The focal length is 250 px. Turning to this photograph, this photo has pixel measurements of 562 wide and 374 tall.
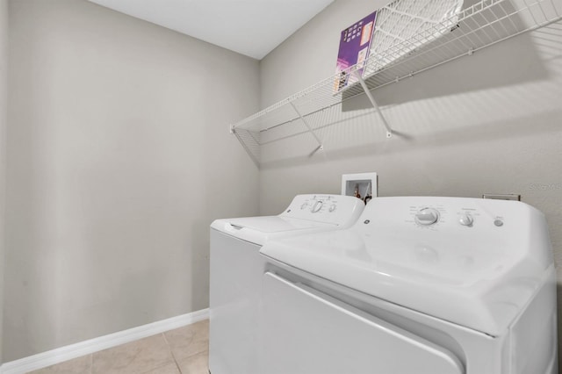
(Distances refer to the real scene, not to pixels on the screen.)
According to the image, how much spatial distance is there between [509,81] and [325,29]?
4.13ft

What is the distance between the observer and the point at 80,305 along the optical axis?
174 centimetres

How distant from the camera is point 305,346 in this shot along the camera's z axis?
725 millimetres

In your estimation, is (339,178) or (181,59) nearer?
(339,178)

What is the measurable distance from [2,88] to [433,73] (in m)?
2.36

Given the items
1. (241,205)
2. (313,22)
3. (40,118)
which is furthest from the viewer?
(241,205)

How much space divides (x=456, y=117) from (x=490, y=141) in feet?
0.59

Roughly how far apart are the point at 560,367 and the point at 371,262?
0.92 meters

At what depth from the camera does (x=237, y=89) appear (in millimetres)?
2447

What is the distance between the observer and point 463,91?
1.13m

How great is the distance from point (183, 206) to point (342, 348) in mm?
1816

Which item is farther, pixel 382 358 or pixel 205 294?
pixel 205 294

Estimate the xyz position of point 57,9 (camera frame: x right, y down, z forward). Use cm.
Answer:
(-149, -118, 168)

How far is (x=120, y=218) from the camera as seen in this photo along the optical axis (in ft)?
6.15

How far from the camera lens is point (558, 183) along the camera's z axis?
0.89 m

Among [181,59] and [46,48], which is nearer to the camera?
[46,48]

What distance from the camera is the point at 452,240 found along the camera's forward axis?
84 cm

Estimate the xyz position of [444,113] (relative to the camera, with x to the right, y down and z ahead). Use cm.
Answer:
(77, -35, 119)

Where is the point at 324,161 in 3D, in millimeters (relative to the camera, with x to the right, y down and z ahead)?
(314, -181, 1820)

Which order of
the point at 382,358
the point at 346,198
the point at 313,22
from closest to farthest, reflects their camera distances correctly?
1. the point at 382,358
2. the point at 346,198
3. the point at 313,22

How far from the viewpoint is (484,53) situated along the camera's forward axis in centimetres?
108

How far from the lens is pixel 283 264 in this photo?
823 mm

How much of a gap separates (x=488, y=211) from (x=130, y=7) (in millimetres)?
2489
